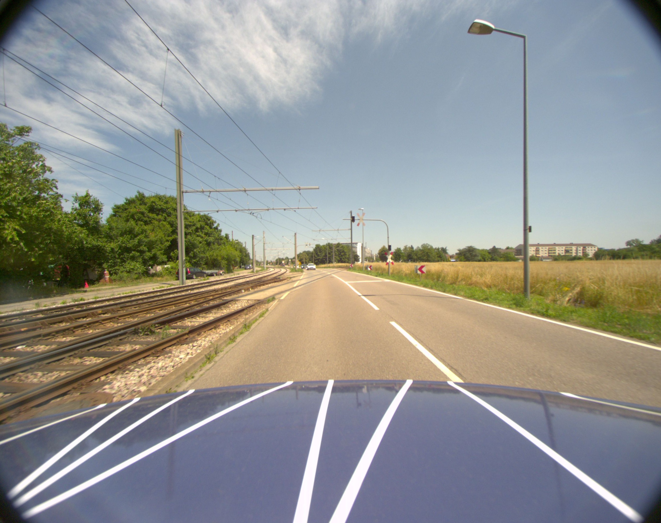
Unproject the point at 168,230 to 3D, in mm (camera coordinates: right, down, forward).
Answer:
(-22482, -4569, 31965)

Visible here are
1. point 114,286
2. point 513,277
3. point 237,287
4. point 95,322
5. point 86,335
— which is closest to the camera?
point 86,335

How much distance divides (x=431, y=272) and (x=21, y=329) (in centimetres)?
1858

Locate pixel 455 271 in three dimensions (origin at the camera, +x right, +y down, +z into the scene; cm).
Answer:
(671, 38, 1262)

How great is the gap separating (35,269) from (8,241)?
8.27 feet

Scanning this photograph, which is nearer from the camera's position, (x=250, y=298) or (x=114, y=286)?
(x=250, y=298)

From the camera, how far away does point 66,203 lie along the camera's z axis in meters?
14.6

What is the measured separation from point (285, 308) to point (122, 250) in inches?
937

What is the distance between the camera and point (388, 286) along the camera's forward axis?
46.4ft

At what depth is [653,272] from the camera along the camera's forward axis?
640 centimetres

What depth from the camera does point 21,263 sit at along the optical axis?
12628 mm

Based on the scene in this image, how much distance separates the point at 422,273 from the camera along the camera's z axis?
48.0 ft

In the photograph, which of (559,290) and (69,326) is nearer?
(69,326)

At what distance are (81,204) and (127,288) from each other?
8.90 m

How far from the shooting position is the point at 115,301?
36.7 ft

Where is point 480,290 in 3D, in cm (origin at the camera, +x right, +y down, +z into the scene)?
(667, 119, 1040)

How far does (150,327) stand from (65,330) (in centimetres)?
244

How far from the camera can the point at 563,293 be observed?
7.26 metres

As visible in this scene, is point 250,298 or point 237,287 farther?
point 237,287

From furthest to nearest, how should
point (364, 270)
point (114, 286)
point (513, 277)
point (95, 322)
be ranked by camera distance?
point (364, 270) > point (114, 286) > point (513, 277) > point (95, 322)

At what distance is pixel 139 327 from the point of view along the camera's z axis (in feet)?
20.7

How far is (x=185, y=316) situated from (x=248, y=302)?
2281 millimetres

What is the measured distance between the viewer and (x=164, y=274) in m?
26.6
